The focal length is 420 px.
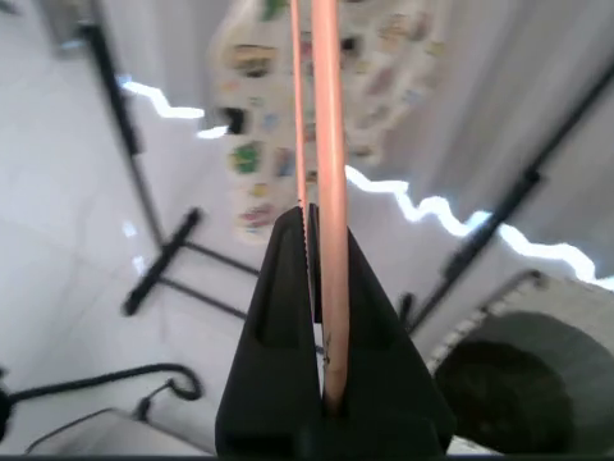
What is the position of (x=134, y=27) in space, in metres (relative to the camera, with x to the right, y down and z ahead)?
(-0.596, -0.706, 1.378)

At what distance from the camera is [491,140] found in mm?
1178

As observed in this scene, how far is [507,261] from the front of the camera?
53.05 inches

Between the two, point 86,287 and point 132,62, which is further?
point 132,62

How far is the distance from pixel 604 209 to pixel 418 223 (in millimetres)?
498

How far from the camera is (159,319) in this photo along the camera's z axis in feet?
3.73

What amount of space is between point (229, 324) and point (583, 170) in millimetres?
1044

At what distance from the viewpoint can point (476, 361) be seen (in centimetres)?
106.8

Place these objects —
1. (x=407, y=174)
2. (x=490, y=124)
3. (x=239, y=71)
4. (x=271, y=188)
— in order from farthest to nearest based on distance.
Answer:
(x=407, y=174) > (x=490, y=124) > (x=271, y=188) > (x=239, y=71)

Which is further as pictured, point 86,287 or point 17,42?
point 17,42

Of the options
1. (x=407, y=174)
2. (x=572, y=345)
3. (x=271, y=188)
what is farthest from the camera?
(x=407, y=174)

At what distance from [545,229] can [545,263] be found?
106 millimetres

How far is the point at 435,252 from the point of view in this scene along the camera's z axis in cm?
133.7

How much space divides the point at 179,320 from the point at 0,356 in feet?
1.55

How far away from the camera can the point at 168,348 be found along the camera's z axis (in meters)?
1.10

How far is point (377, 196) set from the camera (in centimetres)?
141.6

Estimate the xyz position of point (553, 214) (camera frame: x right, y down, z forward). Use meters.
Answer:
(0.737, -0.049, 1.291)

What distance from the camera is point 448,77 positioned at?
109.7cm

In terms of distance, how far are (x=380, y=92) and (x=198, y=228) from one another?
0.84m

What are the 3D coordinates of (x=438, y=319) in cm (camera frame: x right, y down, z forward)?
(38.0, 25.8, 123.5)

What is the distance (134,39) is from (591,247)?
65.27 inches

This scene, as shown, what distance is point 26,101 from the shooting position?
4.811ft

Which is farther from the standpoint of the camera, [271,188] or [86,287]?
[86,287]
